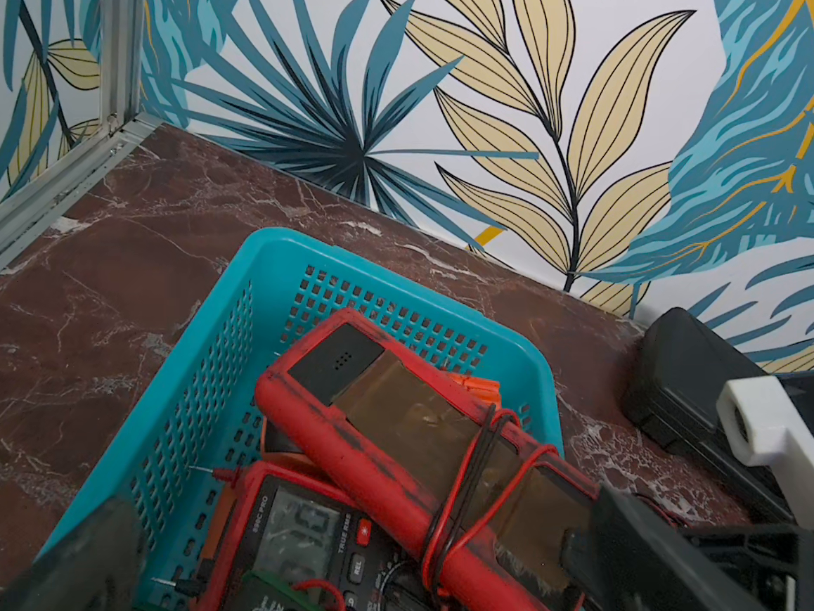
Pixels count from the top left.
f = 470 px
1. Must the end effector translate rightward to align with the red multimeter at column 422, row 453? Reply YES or NO.
YES.
2. How far ahead of the fingertips is the red multimeter at column 422, row 453, measured along the gripper's pointing direction, in metres?
Around 0.112 m.
